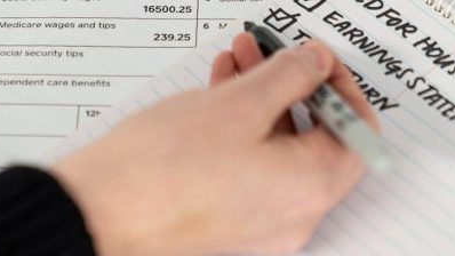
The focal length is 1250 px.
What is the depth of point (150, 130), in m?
0.470
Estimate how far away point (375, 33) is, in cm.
55.8
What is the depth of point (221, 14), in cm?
58.0
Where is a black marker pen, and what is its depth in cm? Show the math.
Pixel: (333, 111)
Endpoints: (247, 22), (388, 169)
Size in pixels = √((388 - 247)² + (169 - 22)²) = 204 px
Physical size ≈ 7.8 cm
Distance = focal length · physical size / size in pixels = 1250 · 7.8 / 204 = 47.8 cm
